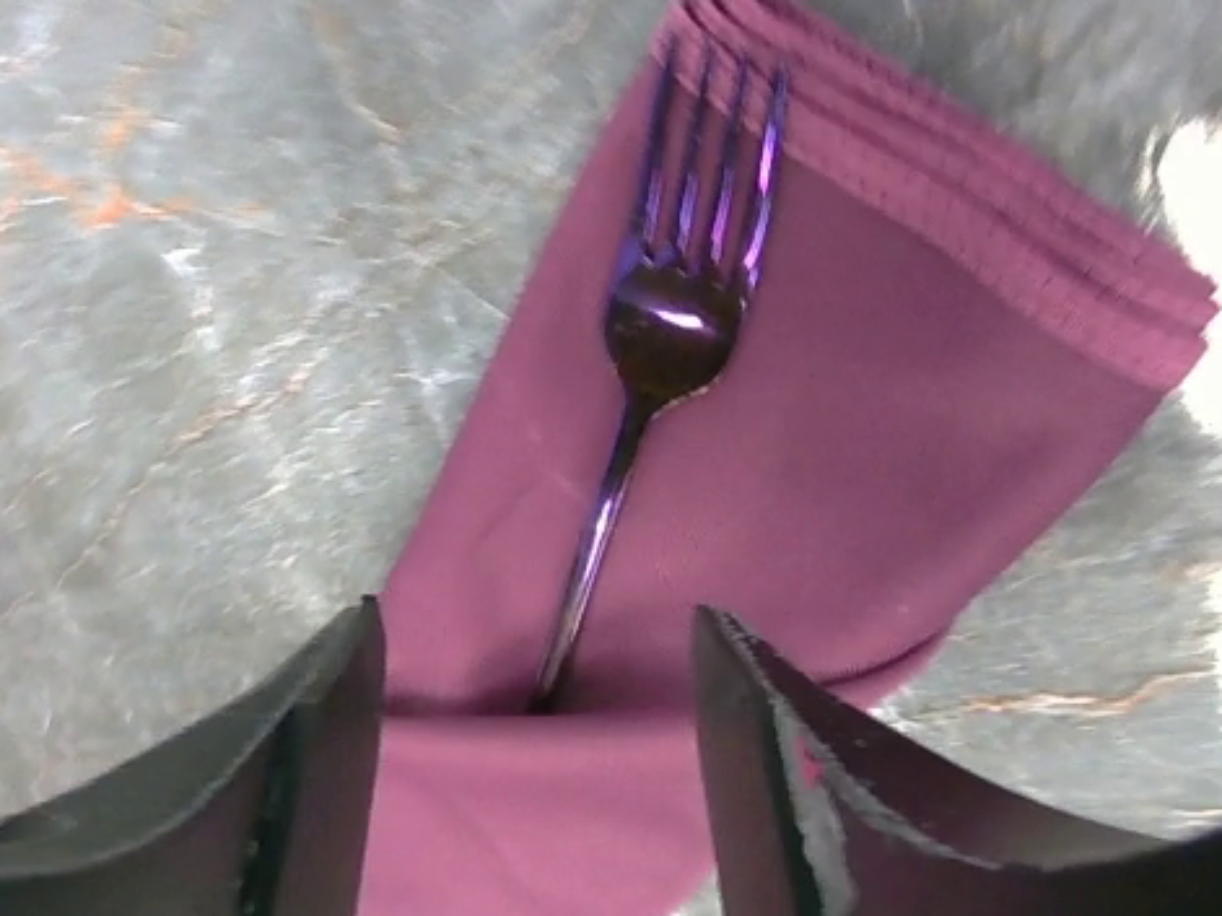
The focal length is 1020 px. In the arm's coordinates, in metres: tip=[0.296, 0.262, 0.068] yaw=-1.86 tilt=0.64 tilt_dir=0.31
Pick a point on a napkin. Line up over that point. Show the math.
Napkin: pixel (966, 333)
Where the gripper would land: (633, 523)
Offset right in the image ≈ 0.053 m
Offset up in the image ≈ 0.039 m
Image right, in the arm's axes = (cos(yaw), sin(yaw)) = (cos(-1.86), sin(-1.86)) = (-0.285, -0.958)
Image up, in the arm's axes = (-sin(yaw), cos(yaw)) = (0.958, -0.285)
Move = offset right · image right + offset up · image up = 0.053 · (-0.285, -0.958) + 0.039 · (0.958, -0.285) = (0.022, -0.062) m
Target = tip + move = (0.296, 0.262) + (0.022, -0.062) = (0.318, 0.200) m
Distance to move = √(0.022² + (-0.062)²) = 0.066 m
Lined up before moving (within 0.02 m)? 0.066 ≥ 0.02, so no
